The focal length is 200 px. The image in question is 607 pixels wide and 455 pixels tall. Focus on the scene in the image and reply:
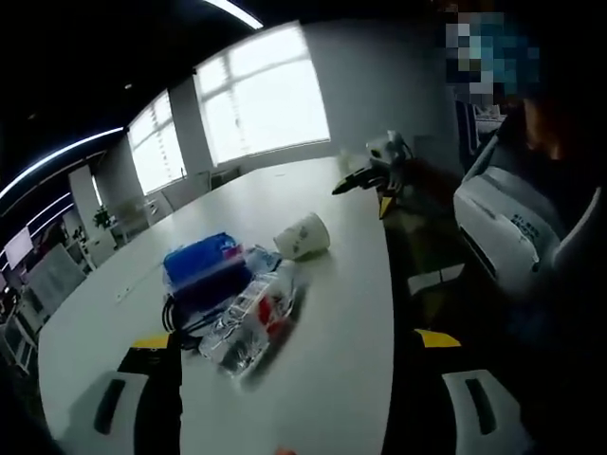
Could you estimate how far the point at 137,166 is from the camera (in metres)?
3.098

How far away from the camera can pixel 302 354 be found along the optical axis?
0.198 m

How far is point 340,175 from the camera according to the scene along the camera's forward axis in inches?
36.04

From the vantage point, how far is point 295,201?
27.00 inches

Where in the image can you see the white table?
(331,313)

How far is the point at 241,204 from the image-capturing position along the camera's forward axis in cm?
82.1

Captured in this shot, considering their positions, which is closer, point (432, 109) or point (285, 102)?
point (432, 109)

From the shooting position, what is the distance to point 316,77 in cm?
172.3

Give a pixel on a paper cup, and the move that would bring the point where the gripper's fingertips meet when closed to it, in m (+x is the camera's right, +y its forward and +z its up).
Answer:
(303, 236), offset (0.007, 0.213, 0.058)

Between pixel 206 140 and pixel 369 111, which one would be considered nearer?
pixel 369 111

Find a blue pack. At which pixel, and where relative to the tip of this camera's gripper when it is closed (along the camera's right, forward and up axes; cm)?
(196,263), offset (-16.2, 16.3, 1.4)

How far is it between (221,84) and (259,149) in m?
1.179

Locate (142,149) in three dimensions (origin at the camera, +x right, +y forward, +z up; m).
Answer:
(-3.241, 2.839, 1.873)

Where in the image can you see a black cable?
[177, 317]

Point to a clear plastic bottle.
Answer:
(251, 316)

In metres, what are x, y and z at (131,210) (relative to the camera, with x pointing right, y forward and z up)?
(-2.353, 2.029, 0.414)

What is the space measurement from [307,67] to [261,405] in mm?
2687

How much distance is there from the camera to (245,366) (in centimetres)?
18.2

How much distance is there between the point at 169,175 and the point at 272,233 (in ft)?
12.027

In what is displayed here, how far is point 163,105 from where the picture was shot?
7.456 feet

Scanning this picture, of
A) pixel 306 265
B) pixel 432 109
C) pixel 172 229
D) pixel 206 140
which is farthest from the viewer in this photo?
pixel 206 140
